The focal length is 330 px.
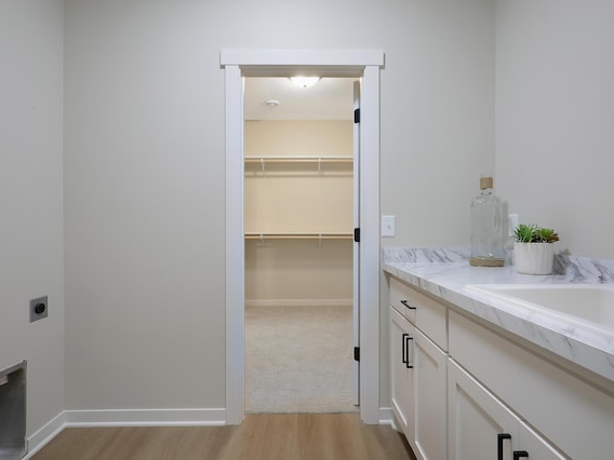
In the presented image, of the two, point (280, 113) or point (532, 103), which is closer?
point (532, 103)

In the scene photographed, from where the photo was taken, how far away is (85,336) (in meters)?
1.77

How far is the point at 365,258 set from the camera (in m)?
1.80

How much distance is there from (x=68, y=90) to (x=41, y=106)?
20 cm

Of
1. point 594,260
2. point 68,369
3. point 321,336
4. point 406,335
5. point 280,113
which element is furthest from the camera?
point 280,113

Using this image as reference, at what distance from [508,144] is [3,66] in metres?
2.39

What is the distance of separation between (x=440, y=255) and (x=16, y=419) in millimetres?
2211

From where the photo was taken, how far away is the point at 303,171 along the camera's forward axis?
450cm

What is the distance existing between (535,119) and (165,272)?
1987mm

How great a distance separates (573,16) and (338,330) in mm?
3011

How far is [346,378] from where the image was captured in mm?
2342

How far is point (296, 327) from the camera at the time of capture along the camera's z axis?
11.9 feet

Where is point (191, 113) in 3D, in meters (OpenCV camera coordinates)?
(-0.63, -0.63, 1.79)

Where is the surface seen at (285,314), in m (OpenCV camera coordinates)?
(-0.27, 1.08, 4.16)

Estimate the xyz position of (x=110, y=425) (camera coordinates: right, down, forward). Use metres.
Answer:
(-1.05, 1.05, 1.76)

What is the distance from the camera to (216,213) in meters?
1.79

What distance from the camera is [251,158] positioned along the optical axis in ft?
14.0

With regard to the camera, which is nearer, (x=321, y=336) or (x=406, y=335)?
(x=406, y=335)

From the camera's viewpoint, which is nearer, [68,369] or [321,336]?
[68,369]

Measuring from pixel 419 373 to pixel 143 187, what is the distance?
5.39 feet

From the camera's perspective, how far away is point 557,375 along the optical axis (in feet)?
2.04

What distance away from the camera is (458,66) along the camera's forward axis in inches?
71.6

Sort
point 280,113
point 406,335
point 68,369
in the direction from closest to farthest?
point 406,335
point 68,369
point 280,113
